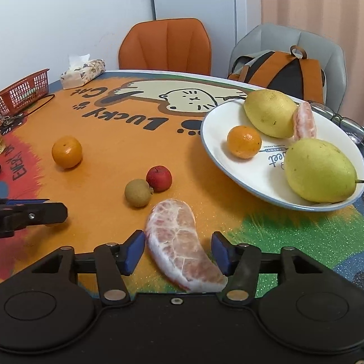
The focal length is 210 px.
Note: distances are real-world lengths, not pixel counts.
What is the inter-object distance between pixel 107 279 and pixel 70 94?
0.579 m

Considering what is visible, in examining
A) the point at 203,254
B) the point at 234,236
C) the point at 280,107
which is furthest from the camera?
the point at 280,107

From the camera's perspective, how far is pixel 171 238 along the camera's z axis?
0.133 metres

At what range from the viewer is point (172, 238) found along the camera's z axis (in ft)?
0.438

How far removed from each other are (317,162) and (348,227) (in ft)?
0.296

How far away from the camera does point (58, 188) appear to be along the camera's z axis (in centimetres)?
22.9

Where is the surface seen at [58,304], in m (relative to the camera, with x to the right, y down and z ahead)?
(-0.035, 0.035, 0.045)

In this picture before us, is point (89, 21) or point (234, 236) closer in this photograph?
point (234, 236)

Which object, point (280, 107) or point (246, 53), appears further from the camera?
point (246, 53)

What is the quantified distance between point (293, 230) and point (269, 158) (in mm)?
97

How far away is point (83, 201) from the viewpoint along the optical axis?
0.213m

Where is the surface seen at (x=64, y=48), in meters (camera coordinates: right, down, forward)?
(-0.497, -0.575, 0.655)

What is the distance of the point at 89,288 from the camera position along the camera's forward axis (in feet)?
0.442

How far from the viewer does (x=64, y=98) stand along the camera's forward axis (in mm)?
473

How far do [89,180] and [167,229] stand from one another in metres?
0.146

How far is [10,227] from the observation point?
10.0 centimetres

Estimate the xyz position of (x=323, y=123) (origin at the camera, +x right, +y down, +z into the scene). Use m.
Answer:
(0.203, -0.083, 0.239)

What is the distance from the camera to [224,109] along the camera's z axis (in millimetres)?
265

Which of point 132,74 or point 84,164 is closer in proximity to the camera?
point 84,164

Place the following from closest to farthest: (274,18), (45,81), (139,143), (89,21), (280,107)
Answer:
(280,107)
(139,143)
(45,81)
(89,21)
(274,18)

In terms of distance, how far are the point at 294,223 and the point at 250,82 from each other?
56.8cm

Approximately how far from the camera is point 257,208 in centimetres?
19.4

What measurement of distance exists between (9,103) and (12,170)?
0.329 metres
